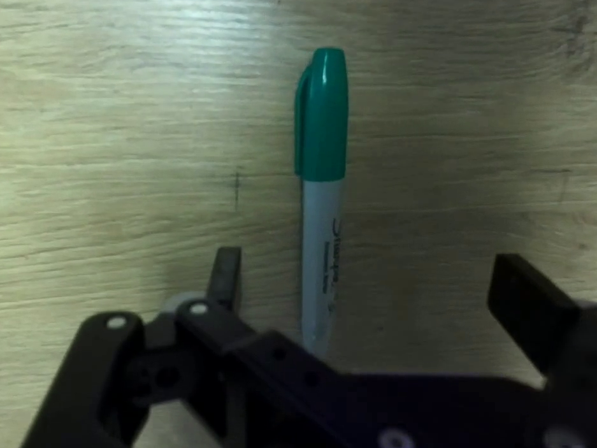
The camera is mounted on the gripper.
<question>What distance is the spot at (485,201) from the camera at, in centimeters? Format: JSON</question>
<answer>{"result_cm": 22.8}</answer>
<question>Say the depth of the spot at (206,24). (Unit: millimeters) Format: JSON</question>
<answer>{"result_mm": 188}</answer>
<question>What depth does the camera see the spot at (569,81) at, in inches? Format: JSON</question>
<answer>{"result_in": 8.6}</answer>
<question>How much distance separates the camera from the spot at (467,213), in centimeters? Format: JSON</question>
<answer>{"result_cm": 22.9}</answer>
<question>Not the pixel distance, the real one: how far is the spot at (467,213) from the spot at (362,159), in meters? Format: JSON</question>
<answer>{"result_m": 0.058}</answer>
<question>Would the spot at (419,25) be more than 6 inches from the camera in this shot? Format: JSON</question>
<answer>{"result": true}</answer>
